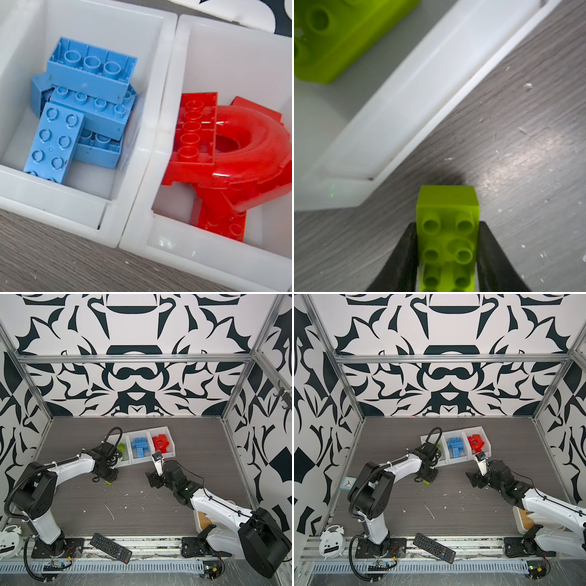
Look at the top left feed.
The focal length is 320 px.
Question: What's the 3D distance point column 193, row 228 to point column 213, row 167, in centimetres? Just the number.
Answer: 4.0

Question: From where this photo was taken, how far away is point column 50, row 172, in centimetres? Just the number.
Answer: 23.5

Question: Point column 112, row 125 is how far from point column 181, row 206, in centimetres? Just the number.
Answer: 8.4

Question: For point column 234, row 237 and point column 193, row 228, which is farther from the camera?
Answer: point column 234, row 237

